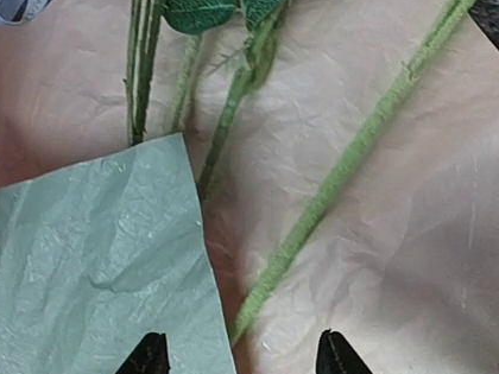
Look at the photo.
Could you tell me how far to the left or right the paper wrap at pixel (459, 264) is from the fingers?
A) right 0.086 meters
B) left 0.086 meters
=> A) right 0.086 meters
Compute the distance along the gripper's forward axis from the finger tips to the paper wrap at pixel (459, 264).
A) 0.045 meters
B) 0.023 meters
=> A) 0.045 meters
